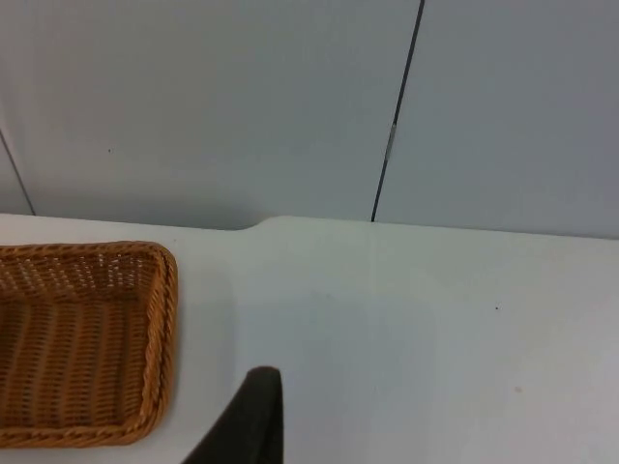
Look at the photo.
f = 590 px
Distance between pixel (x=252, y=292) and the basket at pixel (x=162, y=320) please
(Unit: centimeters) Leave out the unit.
12.2
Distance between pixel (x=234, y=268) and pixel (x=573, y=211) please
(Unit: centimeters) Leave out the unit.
38.6
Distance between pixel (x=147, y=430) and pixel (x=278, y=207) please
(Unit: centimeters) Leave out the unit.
31.2
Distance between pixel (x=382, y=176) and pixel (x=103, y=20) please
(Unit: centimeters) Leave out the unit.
30.9
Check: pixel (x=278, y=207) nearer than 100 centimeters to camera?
yes
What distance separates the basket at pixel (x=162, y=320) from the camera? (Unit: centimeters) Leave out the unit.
52.1
